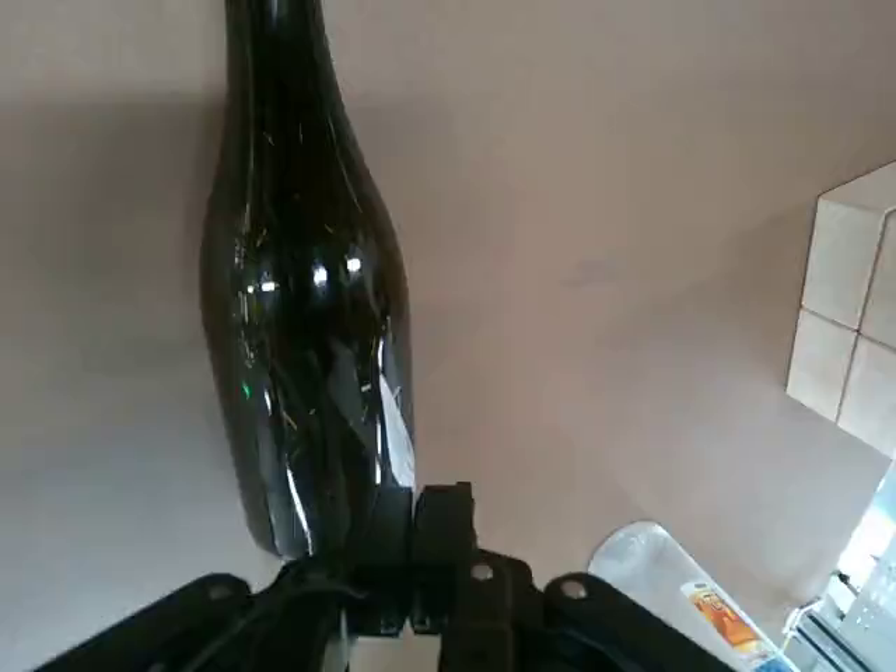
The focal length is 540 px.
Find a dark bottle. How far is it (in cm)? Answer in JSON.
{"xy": [303, 272], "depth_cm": 19.4}
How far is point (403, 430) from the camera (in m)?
0.243
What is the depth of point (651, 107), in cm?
30.2
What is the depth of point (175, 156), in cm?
22.0
